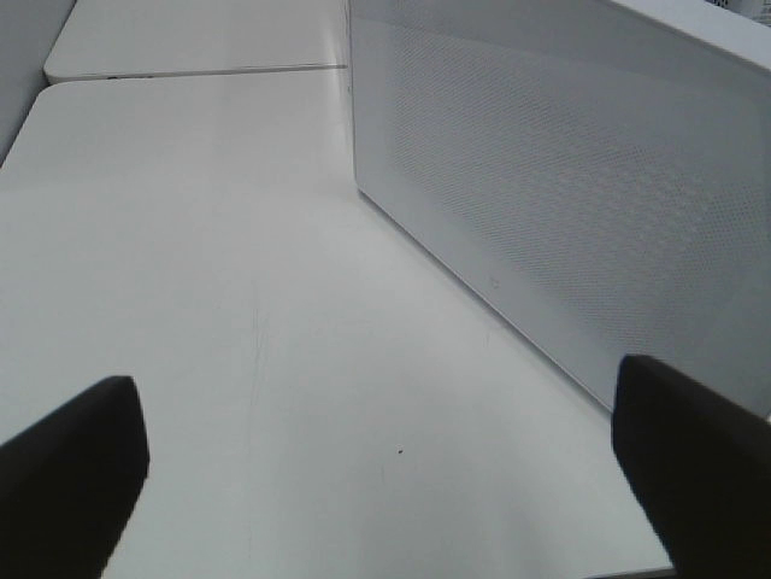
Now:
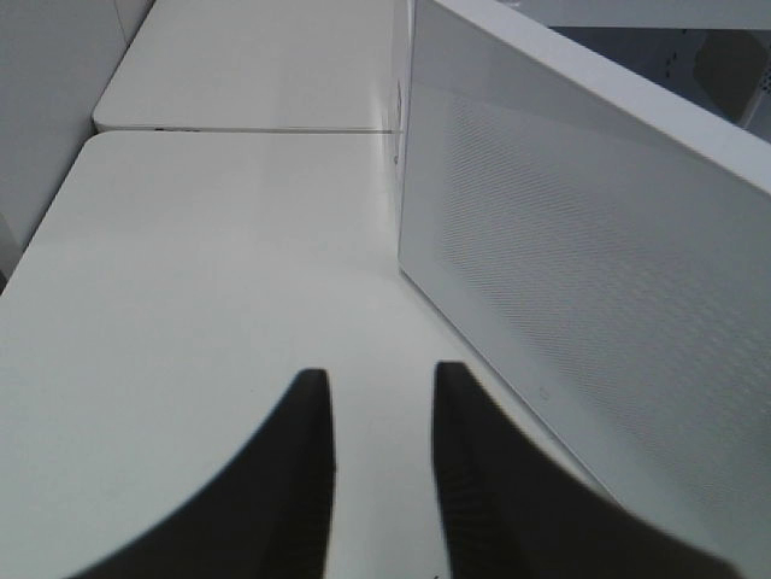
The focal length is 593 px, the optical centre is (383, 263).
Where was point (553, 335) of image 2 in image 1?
[497, 221]
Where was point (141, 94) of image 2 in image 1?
[92, 46]
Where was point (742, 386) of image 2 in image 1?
[658, 225]
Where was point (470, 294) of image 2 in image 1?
[421, 199]
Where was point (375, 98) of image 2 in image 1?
[327, 36]
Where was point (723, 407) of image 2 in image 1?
[644, 251]
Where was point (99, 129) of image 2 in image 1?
[51, 81]
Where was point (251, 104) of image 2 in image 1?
[203, 49]
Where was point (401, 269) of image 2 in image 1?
[359, 190]
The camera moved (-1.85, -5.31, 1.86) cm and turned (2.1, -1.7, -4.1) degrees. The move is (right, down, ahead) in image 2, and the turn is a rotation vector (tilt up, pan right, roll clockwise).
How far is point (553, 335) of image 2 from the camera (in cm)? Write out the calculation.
In image 1: (497, 221)
Lens distortion: small
Corrected for the turn = (497, 221) rotated by (-2.1, 1.7, 4.1) degrees = (517, 252)
Parallax in y = 252 - 335 = -83 px
Pixels from centre = 252 - 263 = -11 px
Depth = (focal length · move down - pixels from centre · move ahead) / parallax = (593 · (-5.31) - (-11) · 1.86) / (-83) = (-3148.83 - (-20.46)) / (-83) = -3128.37 / (-83) = 37.7 cm
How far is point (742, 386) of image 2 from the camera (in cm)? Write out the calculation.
In image 1: (658, 225)
Lens distortion: small
Corrected for the turn = (658, 225) rotated by (-2.1, 1.7, 4.1) degrees = (681, 267)
Parallax in y = 267 - 386 = -119 px
Pixels from centre = 267 - 263 = 4 px
Depth = (focal length · move down - pixels from centre · move ahead) / parallax = (593 · (-5.31) - 4 · 1.86) / (-119) = (-3148.83 - 7.44) / (-119) = -3156.27 / (-119) = 26.5 cm
